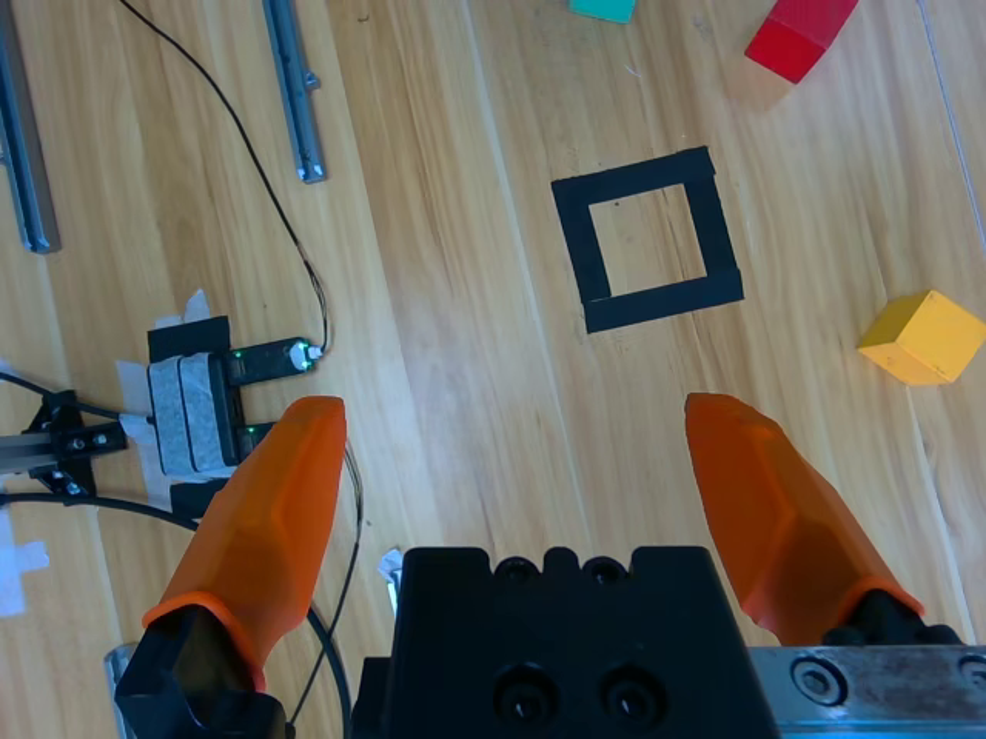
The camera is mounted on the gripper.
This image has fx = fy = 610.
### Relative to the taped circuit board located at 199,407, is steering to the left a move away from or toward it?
Toward.

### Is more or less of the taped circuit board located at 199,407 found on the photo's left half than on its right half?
More.

